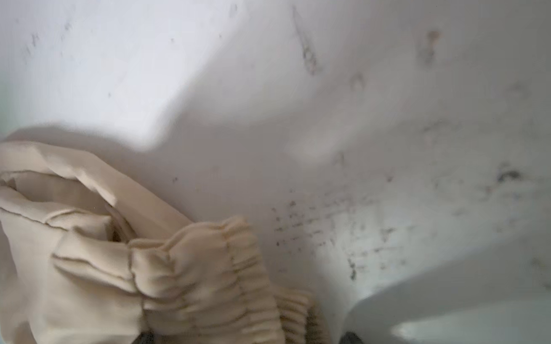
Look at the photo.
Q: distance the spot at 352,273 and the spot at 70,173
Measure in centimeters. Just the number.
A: 15.5
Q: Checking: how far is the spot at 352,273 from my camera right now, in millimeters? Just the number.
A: 97
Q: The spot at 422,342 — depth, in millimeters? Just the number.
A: 89
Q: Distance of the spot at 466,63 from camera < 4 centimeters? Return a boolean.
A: False
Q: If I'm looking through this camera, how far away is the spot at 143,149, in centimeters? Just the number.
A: 13.8
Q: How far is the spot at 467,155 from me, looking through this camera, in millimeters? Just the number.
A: 75
